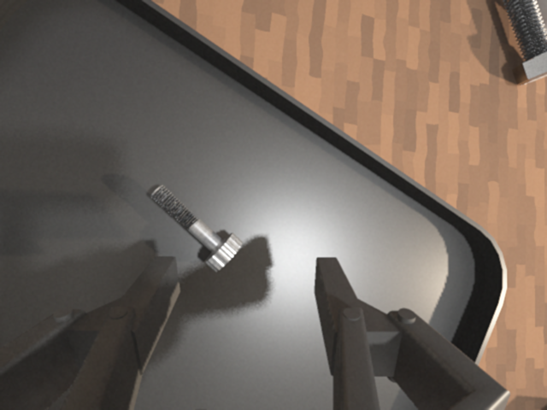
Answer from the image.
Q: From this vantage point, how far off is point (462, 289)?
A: Maybe 0.192 m.
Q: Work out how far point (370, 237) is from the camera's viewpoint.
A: About 0.179 m.
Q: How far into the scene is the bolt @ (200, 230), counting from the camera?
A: It's 0.144 m away.
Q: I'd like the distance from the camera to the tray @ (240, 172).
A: About 0.164 m.
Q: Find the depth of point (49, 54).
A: About 0.146 m from the camera.
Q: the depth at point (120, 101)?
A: It's about 0.152 m away.
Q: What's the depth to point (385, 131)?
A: The depth is 0.189 m.
